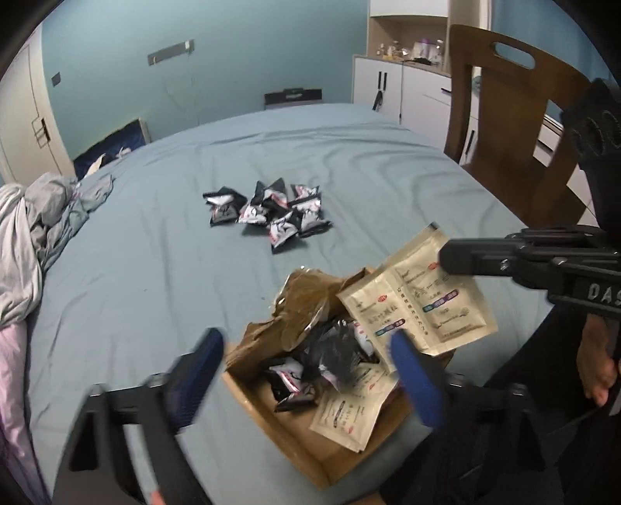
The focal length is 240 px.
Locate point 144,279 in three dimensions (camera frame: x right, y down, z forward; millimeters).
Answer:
(-258, 23, 317)

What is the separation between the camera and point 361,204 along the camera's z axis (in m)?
0.415

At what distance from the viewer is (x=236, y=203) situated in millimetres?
397

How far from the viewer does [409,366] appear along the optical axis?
8.7 centimetres

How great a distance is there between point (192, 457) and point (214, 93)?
1.895 metres

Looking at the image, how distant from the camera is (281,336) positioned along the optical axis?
20.1cm

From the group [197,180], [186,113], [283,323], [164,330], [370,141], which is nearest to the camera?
[283,323]

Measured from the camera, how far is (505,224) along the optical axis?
0.392 metres

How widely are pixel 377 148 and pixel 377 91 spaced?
50.08 inches

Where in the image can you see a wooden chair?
[504,116]

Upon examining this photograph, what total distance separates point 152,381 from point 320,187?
0.435m

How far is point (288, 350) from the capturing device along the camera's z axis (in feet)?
0.680

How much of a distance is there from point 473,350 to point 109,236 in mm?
682

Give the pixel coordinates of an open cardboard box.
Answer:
[294, 439]

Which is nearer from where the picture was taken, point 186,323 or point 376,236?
point 186,323

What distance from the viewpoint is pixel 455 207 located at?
41.7 centimetres

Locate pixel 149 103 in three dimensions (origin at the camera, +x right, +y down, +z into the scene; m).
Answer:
(-1.125, -1.152, 1.129)

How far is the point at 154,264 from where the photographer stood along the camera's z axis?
1.099 ft

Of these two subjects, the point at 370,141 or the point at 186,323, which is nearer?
the point at 186,323
